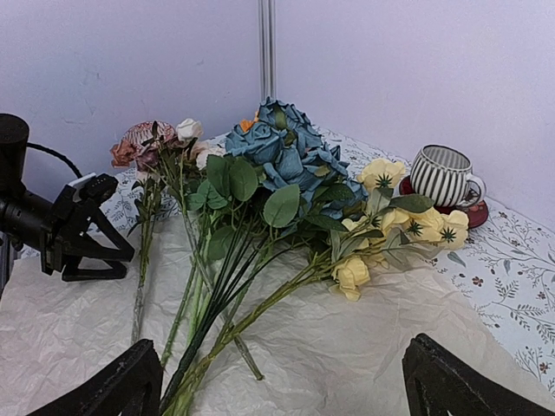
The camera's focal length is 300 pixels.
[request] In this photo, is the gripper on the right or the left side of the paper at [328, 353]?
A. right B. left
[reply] B.
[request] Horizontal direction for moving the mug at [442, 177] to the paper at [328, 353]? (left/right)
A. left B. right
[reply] A.
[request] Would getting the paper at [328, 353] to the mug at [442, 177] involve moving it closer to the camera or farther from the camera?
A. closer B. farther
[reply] B.
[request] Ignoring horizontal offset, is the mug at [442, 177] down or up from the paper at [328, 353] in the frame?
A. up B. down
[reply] A.
